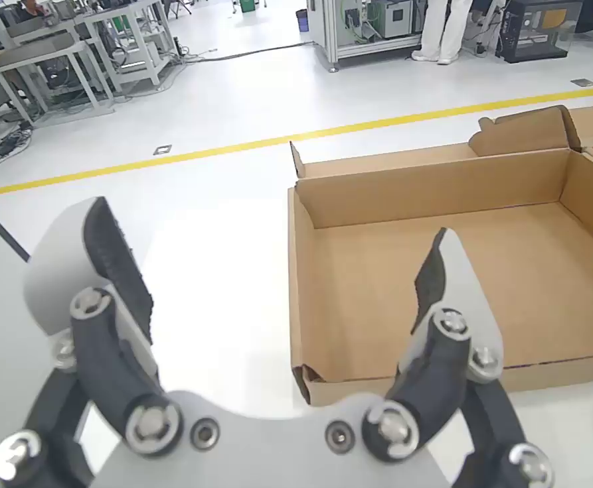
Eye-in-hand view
### What's the range from the camera to the point at (259,296)?
Options: 35.2 cm | 63.7 cm | 208.1 cm | 115.1 cm
35.2 cm

### If you measured straight from the point at (273,321) to the point at (250,193) with a ruler, what would you get?
Options: 92.0 cm | 144.3 cm | 58.6 cm | 226.3 cm
144.3 cm

### Which lies at a shorter distance from the camera: the point at (58,127) or the point at (336,293)?
Options: the point at (336,293) | the point at (58,127)
the point at (336,293)

### Quick one: depth of the point at (239,271)?
Options: 37.8 cm | 63.7 cm
37.8 cm

### What's the distance from my viewpoint to the point at (206,143)?
Options: 217.2 cm | 104.5 cm
217.2 cm

### Of the point at (273,321) and the point at (250,193), which sits deeper in the scene?
Options: the point at (250,193) | the point at (273,321)
the point at (250,193)

